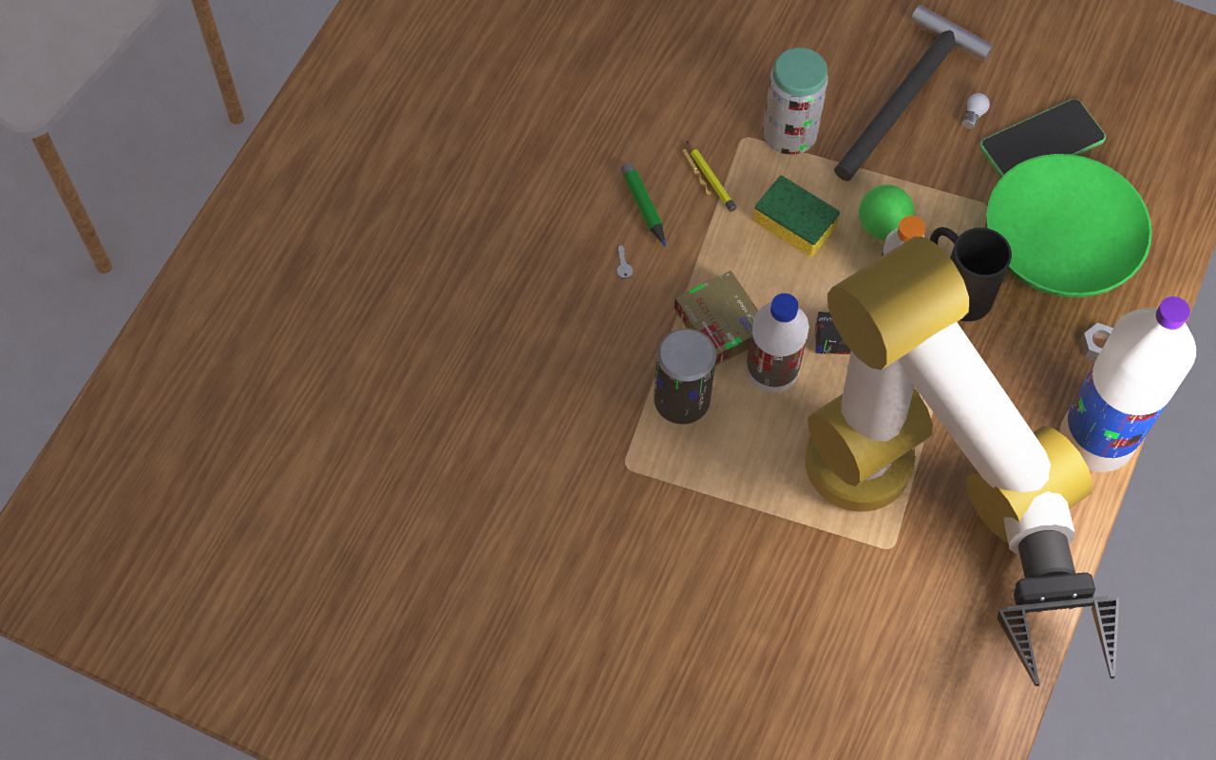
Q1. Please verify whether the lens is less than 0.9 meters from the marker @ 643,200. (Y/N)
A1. N

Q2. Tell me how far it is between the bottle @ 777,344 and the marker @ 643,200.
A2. ~0.30 meters

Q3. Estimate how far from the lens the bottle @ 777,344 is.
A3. ~2.01 meters

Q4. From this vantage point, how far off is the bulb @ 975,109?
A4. ~2.26 meters

